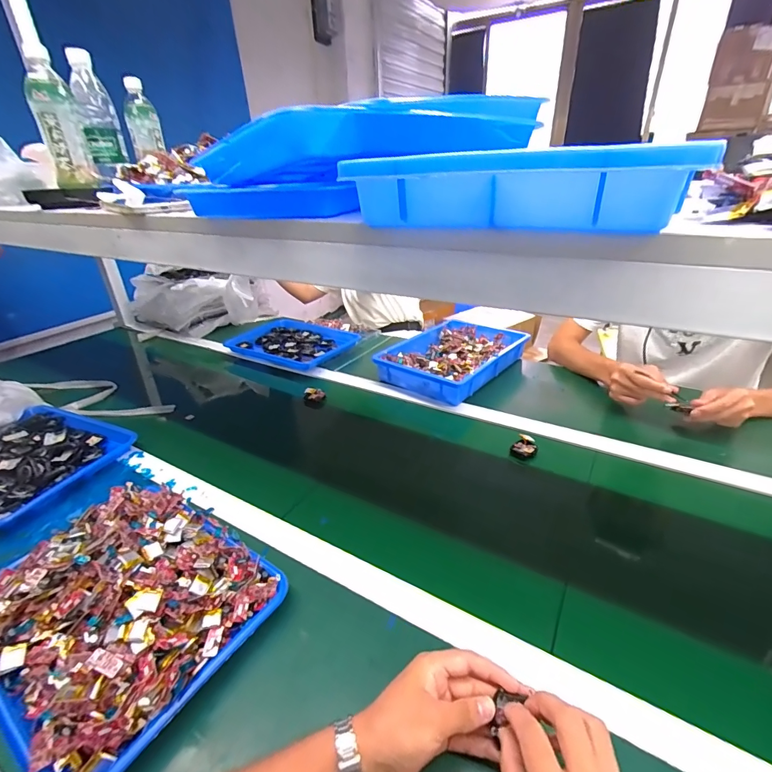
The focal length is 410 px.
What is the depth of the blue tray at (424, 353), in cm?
104.7
